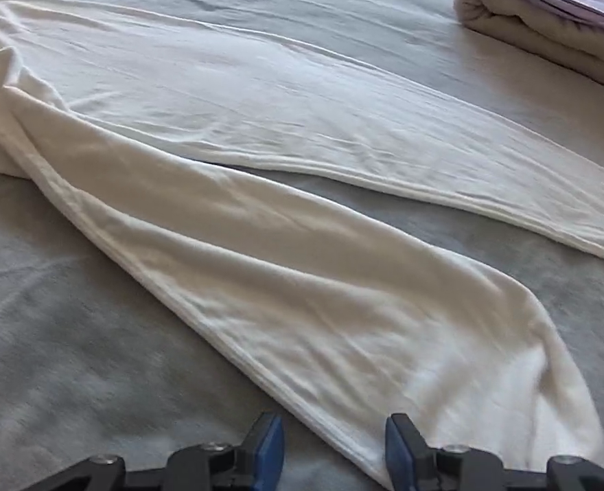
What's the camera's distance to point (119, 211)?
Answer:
around 21.3cm
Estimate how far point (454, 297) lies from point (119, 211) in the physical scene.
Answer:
around 14.6cm
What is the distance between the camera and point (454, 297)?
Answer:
around 19.8cm
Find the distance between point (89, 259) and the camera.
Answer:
around 19.9cm
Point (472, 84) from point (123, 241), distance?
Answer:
around 30.4cm
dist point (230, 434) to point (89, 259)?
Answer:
around 9.6cm
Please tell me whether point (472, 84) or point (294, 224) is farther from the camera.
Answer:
point (472, 84)
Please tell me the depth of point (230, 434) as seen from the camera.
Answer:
around 15.5cm
